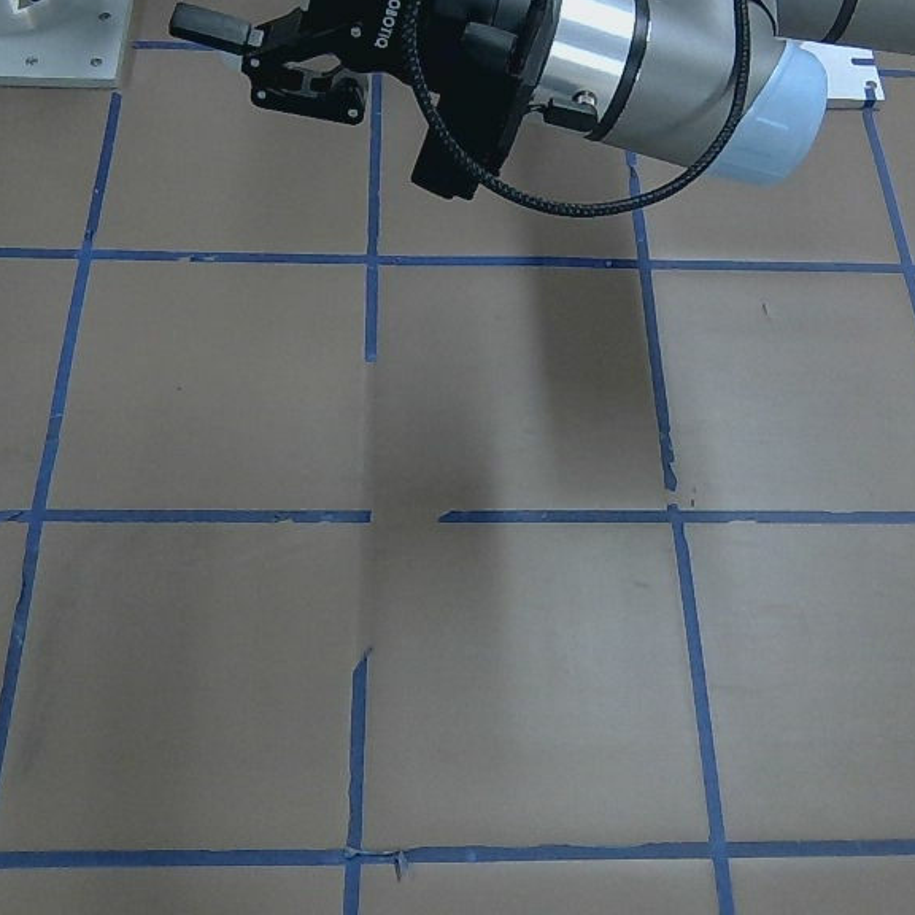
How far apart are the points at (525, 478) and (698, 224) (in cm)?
30.1
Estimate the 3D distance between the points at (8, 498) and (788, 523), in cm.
60.3
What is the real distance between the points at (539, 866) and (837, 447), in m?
0.404
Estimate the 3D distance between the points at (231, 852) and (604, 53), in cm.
55.8
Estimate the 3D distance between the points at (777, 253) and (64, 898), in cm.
75.0
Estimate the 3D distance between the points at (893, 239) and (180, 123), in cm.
66.5
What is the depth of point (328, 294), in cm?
95.0
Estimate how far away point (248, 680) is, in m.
0.788
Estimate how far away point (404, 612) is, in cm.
81.8
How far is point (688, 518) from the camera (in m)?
0.864
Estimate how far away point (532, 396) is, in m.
0.908
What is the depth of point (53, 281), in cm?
94.4
